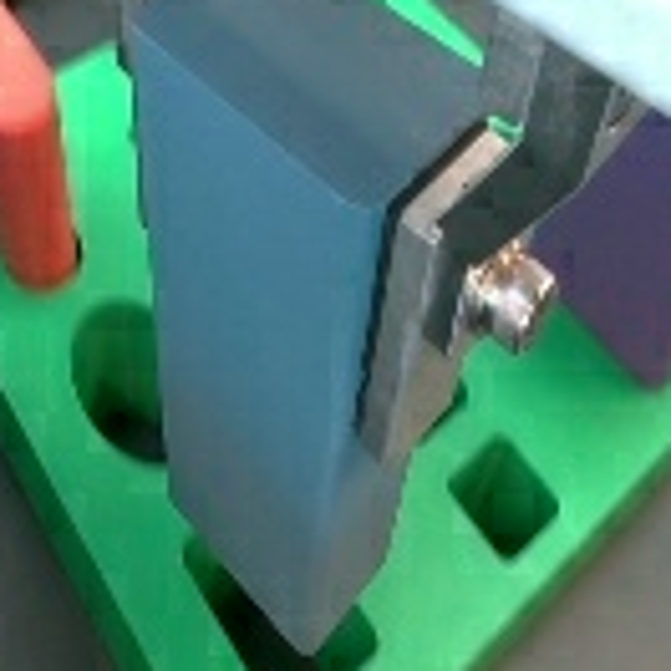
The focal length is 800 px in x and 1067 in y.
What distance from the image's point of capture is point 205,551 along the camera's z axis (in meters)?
0.237

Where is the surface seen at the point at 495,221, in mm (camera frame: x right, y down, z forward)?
(21, -11, 112)

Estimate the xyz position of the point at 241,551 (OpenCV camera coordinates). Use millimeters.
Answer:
(-23, 39, 188)

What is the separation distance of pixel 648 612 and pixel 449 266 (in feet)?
0.740

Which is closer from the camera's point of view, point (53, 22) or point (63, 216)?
point (63, 216)

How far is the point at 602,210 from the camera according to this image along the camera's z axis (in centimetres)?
27.1

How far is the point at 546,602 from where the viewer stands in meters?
0.277

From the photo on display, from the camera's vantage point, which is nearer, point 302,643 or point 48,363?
point 302,643

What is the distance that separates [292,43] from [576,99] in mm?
48

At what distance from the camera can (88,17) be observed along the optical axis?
1.374ft

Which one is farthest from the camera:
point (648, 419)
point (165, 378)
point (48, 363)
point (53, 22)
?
point (53, 22)

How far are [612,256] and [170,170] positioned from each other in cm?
17.7

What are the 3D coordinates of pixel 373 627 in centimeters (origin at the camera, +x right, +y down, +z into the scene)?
(1.1, 6.2, 22.2)

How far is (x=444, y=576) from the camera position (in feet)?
0.765

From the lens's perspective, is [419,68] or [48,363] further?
[48,363]

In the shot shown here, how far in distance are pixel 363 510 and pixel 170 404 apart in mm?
48

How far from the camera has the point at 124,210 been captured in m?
0.285

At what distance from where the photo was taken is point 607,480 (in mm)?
259

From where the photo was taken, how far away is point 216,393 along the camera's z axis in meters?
0.163

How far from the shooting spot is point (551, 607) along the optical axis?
0.292 m

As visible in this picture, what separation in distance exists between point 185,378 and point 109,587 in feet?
0.231

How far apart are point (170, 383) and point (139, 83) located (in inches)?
2.21

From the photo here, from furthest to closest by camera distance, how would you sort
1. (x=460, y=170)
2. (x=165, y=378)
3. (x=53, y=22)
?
1. (x=53, y=22)
2. (x=165, y=378)
3. (x=460, y=170)
